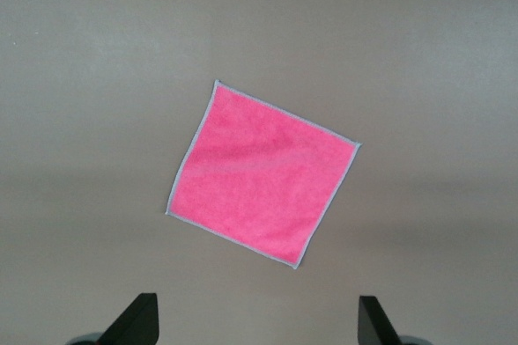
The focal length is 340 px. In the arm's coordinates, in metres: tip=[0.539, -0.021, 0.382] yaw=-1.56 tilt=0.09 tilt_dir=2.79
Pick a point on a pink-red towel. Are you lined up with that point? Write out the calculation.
Pink-red towel: pixel (261, 174)
Where the gripper would land: (282, 167)
Offset right in the picture: about -0.033 m
Offset up in the picture: about -0.012 m
Picture right, in the arm's axes = (cos(yaw), sin(yaw)) = (cos(-1.56), sin(-1.56)) = (0.011, -1.000)
Picture up, in the arm's axes = (-sin(yaw), cos(yaw)) = (1.000, 0.011)
Move = offset right * picture right + offset up * picture up = -0.033 * (0.011, -1.000) + (-0.012) * (1.000, 0.011) = (-0.012, 0.033) m
New position = tip + move = (0.539, -0.021) + (-0.012, 0.033) = (0.527, 0.012) m
Length of the move = sqrt((-0.012)^2 + 0.033^2) = 0.035 m
Lined up (within 0.02 m)? 0.035 >= 0.02, so no
